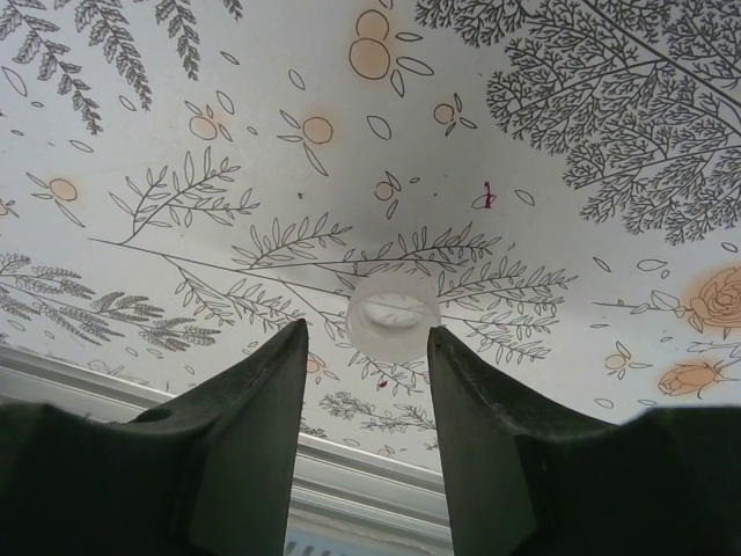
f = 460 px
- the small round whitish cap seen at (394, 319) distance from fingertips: 0.021 m.
